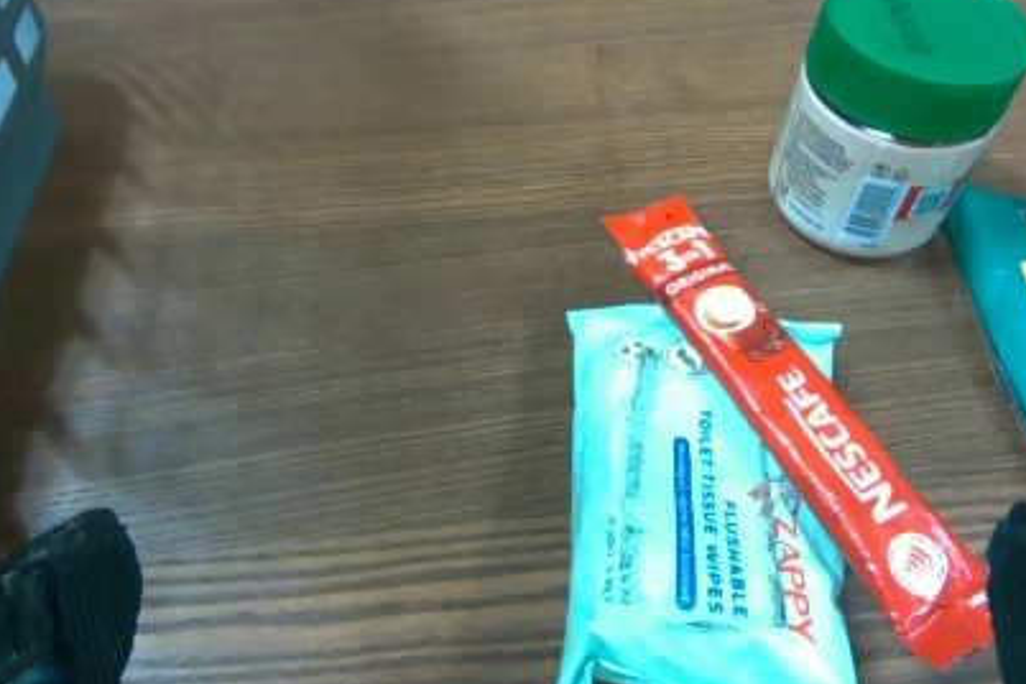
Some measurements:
Imagine someone sliding the mint wipes packet at (708, 626) over to the red stick packet at (925, 575). Right or left, in the image?
Answer:
right
With the green-lidded jar as the reference, is the mint wipes packet at (708, 626) to its left or right in the image?
Answer:
left
Judging by the image, which way, down or up, should the green-lidded jar go to reach the red stick packet at (925, 575)?
Answer:
down
To bring the mint wipes packet at (708, 626) over to the green-lidded jar, does the robot need to move it down or up in the image?
Answer:
up
